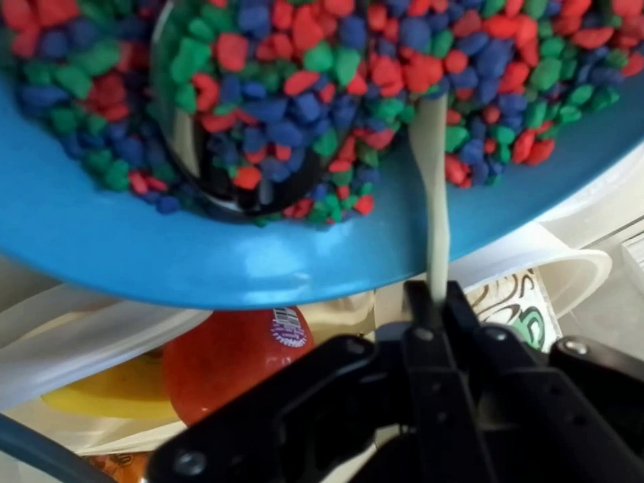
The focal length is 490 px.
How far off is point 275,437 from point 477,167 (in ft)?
0.31

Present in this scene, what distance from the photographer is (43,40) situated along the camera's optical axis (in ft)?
0.29

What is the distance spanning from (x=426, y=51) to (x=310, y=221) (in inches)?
2.34

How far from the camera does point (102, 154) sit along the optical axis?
111 mm

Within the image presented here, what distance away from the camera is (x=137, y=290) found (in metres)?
0.12

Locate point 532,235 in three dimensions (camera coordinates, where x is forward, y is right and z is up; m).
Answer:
(0.216, 0.094, 0.003)

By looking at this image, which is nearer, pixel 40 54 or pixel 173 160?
pixel 40 54

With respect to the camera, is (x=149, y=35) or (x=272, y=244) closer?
(x=149, y=35)

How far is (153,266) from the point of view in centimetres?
12.1

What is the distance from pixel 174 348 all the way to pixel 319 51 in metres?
0.17

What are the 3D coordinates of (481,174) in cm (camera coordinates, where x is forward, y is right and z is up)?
(14.2, 4.7, 2.0)

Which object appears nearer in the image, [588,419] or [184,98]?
[588,419]

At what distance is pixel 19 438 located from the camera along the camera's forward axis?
0.15 m

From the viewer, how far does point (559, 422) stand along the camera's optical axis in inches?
3.24

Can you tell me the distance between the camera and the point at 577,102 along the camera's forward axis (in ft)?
0.41

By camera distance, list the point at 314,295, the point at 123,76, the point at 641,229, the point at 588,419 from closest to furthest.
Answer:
the point at 588,419 → the point at 123,76 → the point at 314,295 → the point at 641,229

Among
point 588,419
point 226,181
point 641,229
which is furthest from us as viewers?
point 641,229

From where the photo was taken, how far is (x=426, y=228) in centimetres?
14.9

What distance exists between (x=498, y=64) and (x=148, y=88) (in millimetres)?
76

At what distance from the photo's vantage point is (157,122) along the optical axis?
11.0 cm

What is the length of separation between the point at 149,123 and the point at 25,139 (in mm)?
23

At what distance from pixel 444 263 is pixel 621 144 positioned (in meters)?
0.06

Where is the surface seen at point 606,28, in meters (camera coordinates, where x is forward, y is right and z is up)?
(0.109, 0.065, 0.049)
